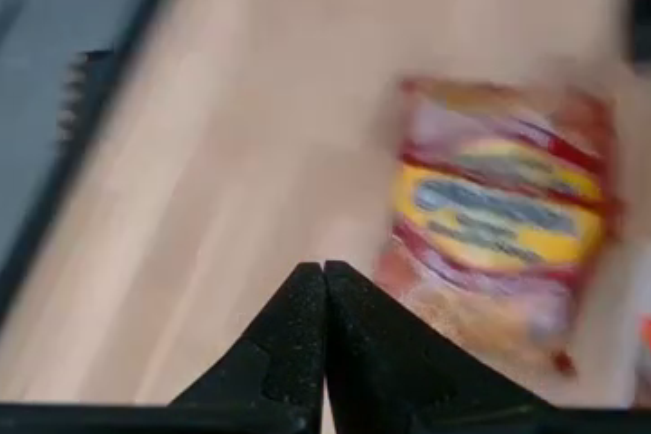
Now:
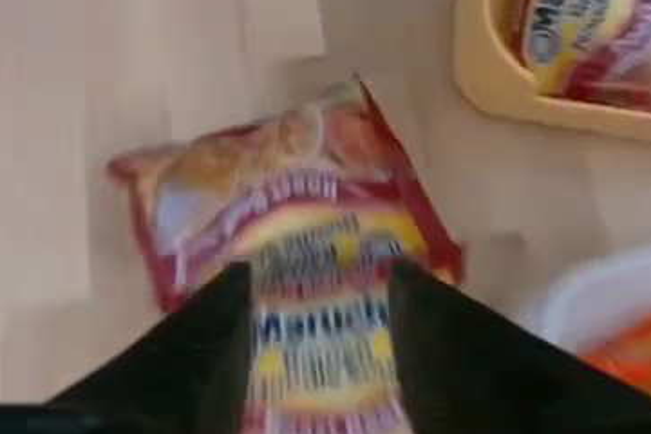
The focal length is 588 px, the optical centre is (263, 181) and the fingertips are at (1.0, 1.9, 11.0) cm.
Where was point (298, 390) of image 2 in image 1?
[456, 239]
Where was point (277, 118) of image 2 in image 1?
[530, 87]
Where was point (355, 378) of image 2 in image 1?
[499, 250]
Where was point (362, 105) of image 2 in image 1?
[599, 101]
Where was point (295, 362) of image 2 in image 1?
[465, 222]
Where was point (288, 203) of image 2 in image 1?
[511, 137]
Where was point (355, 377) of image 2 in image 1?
[500, 249]
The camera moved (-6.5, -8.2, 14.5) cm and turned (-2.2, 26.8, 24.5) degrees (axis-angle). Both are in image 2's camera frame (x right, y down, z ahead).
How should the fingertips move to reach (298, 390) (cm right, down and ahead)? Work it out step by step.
In image 1: (456, 239)
Lens distortion: small
Corrected for the turn = (456, 239) rotated by (2.2, -26.8, -24.5) degrees = (183, 190)
Parallax in y = 190 - 390 = -200 px
Pixels from centre = 190 - 181 = 9 px
Depth = (focal length * move down - pixels from centre * move ahead) / parallax = (588 * (-8.2) - 9 * 14.5) / (-200) = (-4821.6 - 130.5) / (-200) = -4952.1 / (-200) = 24.8 cm
Right of the camera = (x - centre x) * depth / focal length = (298 - 263) * 24.8 / 588 = 1.5 cm
Down from the camera = (y - centre y) * depth / focal length = (390 - 181) * 24.8 / 588 = 8.8 cm
Offset = (right, down, depth) - fingertips = (1.5, 8.8, 24.8) - (1.0, 1.9, 11.0) = (0.5, 6.9, 13.8) cm
Between the fingers? no
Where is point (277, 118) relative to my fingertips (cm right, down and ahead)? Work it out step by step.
In image 1: (530, 87)
Lens distortion: small
Corrected for the turn = (530, 87) rotated by (2.2, -26.8, -24.5) degrees = (185, 32)
Parallax in x = 185 - 277 = -92 px
Pixels from centre = 185 - 263 = -78 px
Depth = (focal length * move right - pixels from centre * move ahead) / parallax = (588 * (-6.5) - (-78) * 14.5) / (-92) = (-3822 - (-1131)) / (-92) = -2691 / (-92) = 29.2 cm
Right of the camera = (x - centre x) * depth / focal length = (277 - 263) * 29.2 / 588 = 0.7 cm
Down from the camera = (y - centre y) * depth / focal length = (118 - 181) * 29.2 / 588 = -3.1 cm
Offset = (right, down, depth) - fingertips = (0.7, -3.1, 29.2) - (1.0, 1.9, 11.0) = (-0.3, -5.0, 18.2) cm
Between the fingers? no
